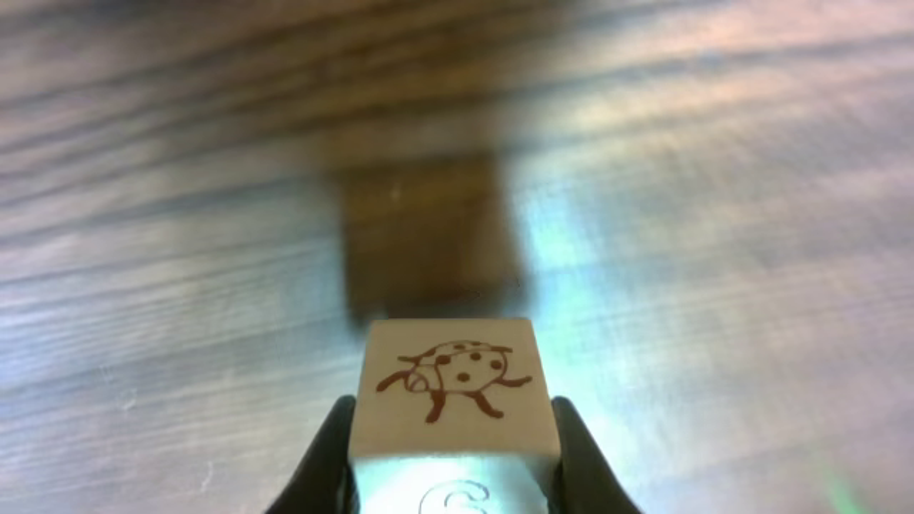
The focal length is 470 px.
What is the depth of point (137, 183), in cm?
8.1
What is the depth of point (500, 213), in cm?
9.1
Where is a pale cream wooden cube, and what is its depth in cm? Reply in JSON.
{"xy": [454, 434], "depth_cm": 7.0}
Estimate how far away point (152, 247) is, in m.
0.090
